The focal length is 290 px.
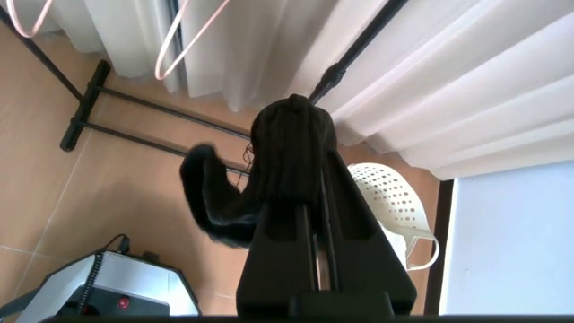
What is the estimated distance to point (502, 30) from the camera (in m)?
0.61

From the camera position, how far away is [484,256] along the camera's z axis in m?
1.20

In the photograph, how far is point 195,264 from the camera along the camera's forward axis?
1.15 meters

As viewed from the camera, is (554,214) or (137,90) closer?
(554,214)

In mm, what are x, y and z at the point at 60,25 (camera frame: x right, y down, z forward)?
(-800, -490, 1026)

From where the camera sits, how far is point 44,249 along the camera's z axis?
39.82 inches

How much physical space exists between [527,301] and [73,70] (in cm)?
193.1

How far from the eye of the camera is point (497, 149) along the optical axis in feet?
3.68

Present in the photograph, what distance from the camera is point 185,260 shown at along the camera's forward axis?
1147mm

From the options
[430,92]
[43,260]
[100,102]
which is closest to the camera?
[430,92]

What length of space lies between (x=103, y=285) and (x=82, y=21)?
87.3cm

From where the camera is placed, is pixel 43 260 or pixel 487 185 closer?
pixel 43 260

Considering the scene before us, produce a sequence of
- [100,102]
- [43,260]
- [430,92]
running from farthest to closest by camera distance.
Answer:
[100,102], [43,260], [430,92]

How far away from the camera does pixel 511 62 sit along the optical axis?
671 mm

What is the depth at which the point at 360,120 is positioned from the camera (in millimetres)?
1191

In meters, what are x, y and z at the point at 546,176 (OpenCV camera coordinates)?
(0.962, 0.047, 1.070)

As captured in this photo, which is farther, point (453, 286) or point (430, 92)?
point (453, 286)

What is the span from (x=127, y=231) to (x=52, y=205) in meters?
0.28

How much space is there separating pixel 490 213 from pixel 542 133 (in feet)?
1.43

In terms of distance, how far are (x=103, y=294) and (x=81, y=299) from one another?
55 millimetres

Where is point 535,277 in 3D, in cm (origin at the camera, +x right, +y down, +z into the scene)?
(86.6, 39.6, 100.6)

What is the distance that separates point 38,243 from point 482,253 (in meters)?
1.71

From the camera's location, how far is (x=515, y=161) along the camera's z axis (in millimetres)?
1140
